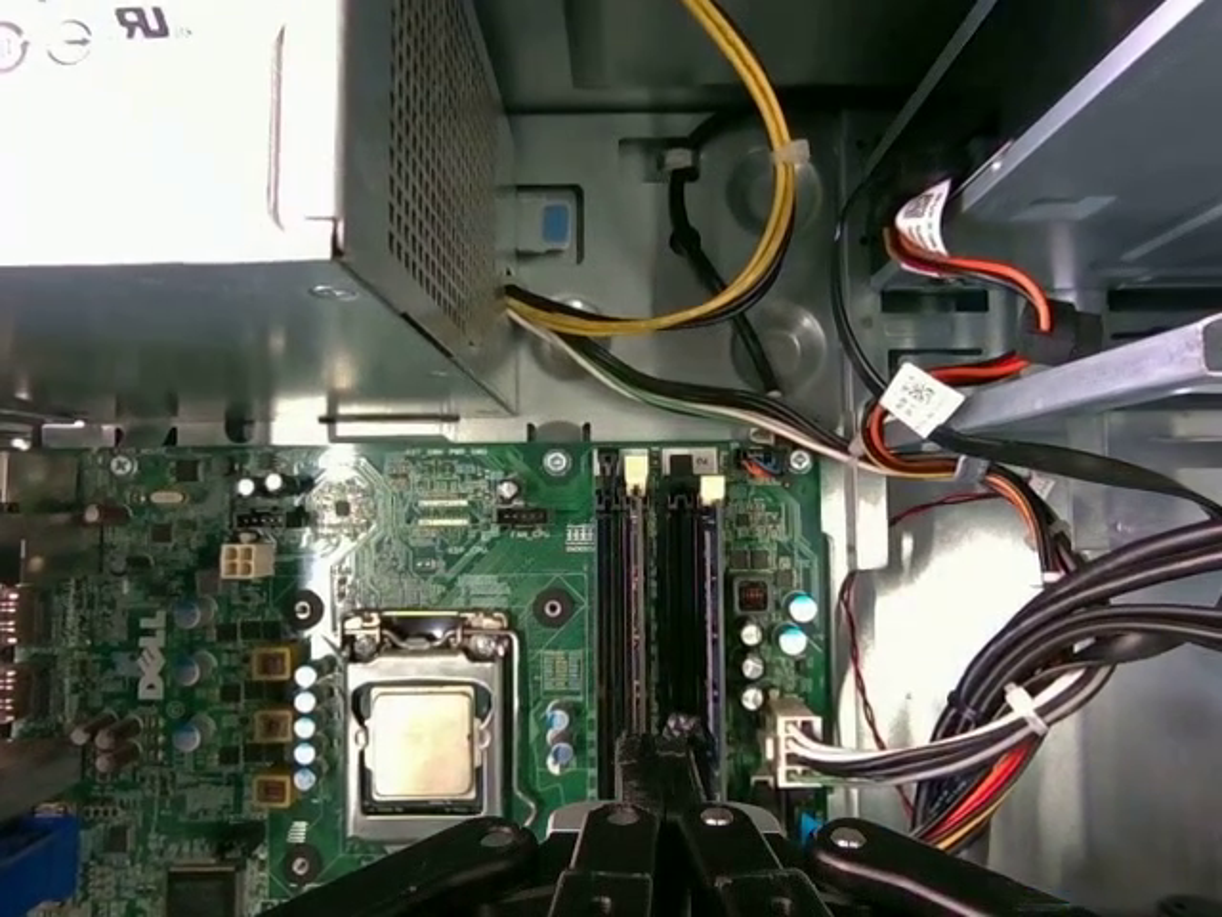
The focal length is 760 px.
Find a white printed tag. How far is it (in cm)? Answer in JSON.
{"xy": [923, 402], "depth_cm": 15.3}
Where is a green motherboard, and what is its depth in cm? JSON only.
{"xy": [312, 658], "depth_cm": 22.4}
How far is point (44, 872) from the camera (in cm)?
21.1
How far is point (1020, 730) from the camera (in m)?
0.17
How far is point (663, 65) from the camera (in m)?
0.22
